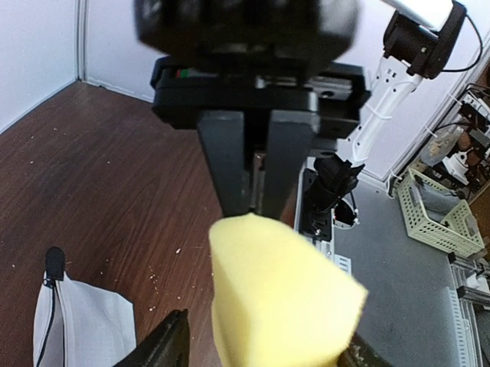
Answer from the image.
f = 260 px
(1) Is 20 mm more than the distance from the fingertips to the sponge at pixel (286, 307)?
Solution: No.
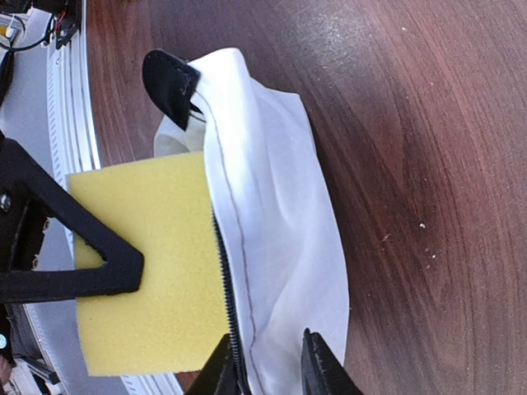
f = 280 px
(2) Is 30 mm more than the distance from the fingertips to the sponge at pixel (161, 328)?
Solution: No.
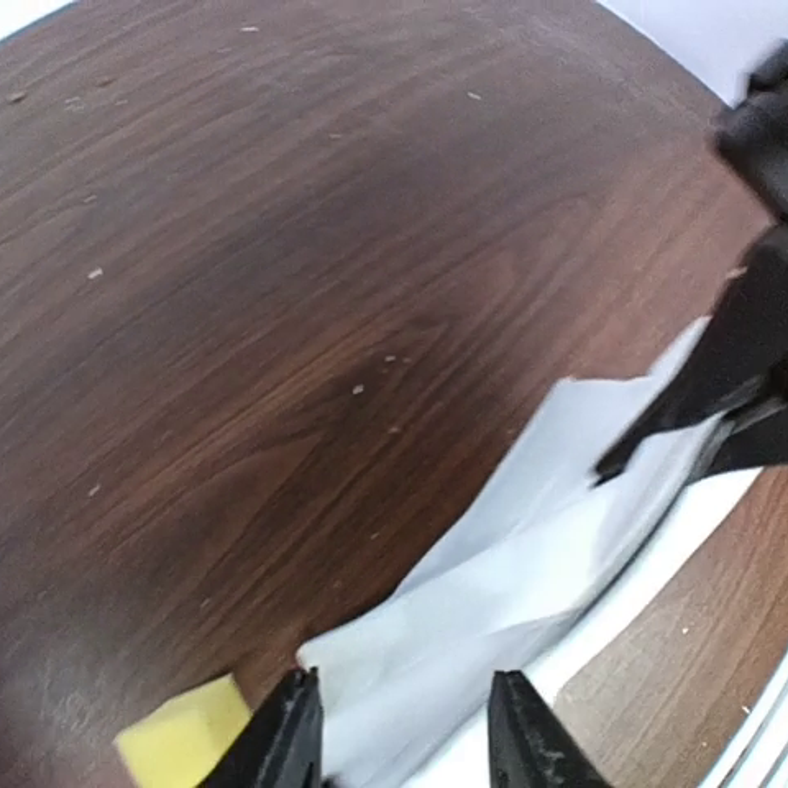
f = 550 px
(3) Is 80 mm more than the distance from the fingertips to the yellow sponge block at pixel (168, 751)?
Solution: No.
